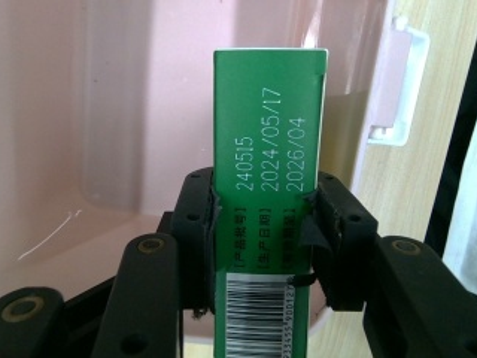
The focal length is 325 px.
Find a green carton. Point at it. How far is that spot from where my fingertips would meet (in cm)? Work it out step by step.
Where the fingertips would meet: at (258, 200), depth ~ 11.4 cm
Green carton: at (270, 185), depth ~ 9.0 cm
Forward = object depth - fingertip depth = 9.0 - 11.4 = -2.4 cm
Right of the fingertips ~ 0.1 cm
Down from the fingertips ~ -0.6 cm
Straight-line distance = sqrt(forward**2 + right**2 + down**2) = sqrt((-2.4)**2 + 0.1**2 + (-0.6)**2) = 2.5 cm
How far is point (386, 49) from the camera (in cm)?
10.6
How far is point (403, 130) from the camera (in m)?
0.135
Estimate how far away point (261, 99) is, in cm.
8.6
